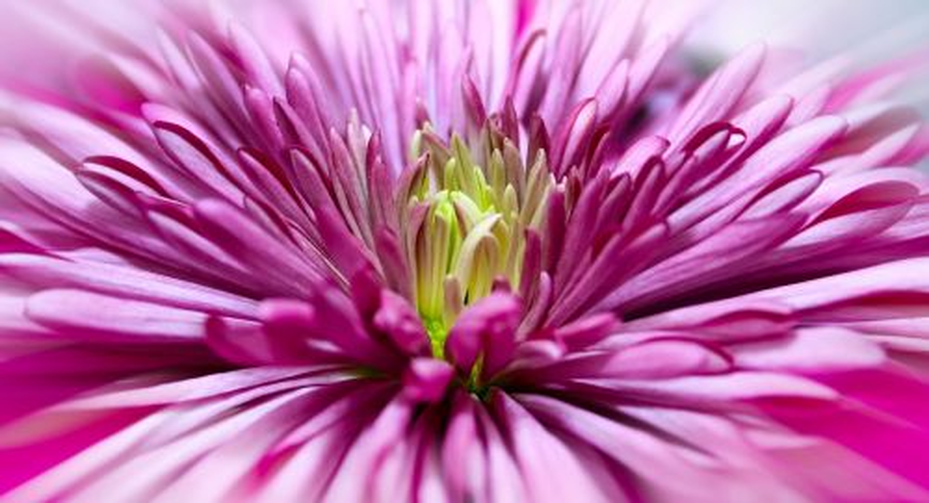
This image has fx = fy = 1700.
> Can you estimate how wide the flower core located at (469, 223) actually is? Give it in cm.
around 1 cm
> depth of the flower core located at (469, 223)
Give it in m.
around 0.15 m
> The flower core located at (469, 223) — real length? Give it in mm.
around 20 mm
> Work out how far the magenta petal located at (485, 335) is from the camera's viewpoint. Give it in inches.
around 5 in
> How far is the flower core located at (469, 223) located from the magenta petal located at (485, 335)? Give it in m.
around 0.02 m
